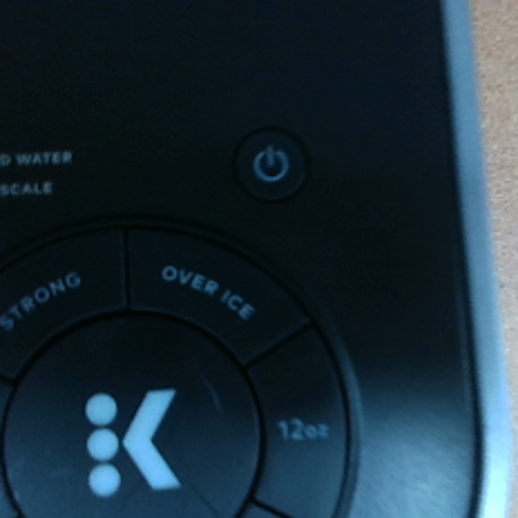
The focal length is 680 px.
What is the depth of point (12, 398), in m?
0.105
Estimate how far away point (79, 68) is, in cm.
11.1
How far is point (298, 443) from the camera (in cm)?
10.7
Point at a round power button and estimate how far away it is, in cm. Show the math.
Position in the image: (271, 161)
Edges: (237, 165), (307, 165)
Span in pixels = 307 − 237 = 70 px
Actual span ≈ 1.1 cm
Depth = focal length × actual span ÷ span in pixels = 680 × 1.1 ÷ 70 = 10.7 cm
